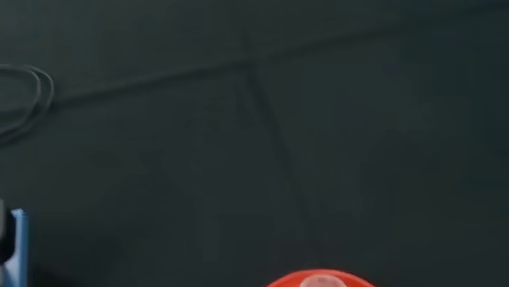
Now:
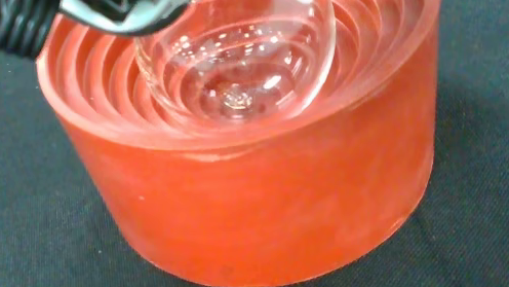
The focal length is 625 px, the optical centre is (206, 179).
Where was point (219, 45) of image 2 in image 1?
out of view
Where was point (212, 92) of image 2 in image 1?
out of view
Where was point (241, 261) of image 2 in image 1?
out of view
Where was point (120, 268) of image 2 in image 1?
out of view
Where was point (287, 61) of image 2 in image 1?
out of view
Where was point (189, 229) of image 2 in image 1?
out of view
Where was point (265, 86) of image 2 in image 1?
out of view
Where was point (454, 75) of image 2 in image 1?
out of view
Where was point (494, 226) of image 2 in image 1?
out of view
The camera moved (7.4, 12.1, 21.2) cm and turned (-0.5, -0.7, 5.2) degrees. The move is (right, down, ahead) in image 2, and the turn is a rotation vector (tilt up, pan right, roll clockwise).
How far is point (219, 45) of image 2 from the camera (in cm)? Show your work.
Same point in image 1: out of view, so can't triangulate
Depth by eye ~ 14.7 cm
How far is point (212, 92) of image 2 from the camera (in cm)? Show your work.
Same point in image 1: out of view, so can't triangulate
Depth by eye ~ 15.2 cm
